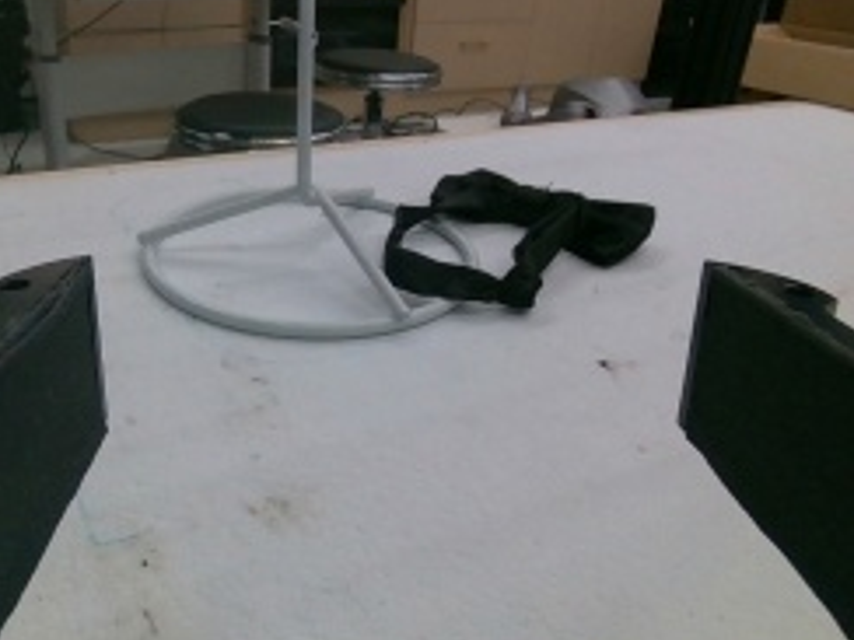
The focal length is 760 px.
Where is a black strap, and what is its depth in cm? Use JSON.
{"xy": [582, 225], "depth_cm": 33.7}
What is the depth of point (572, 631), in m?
0.16
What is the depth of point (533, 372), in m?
0.25
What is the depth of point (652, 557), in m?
0.18
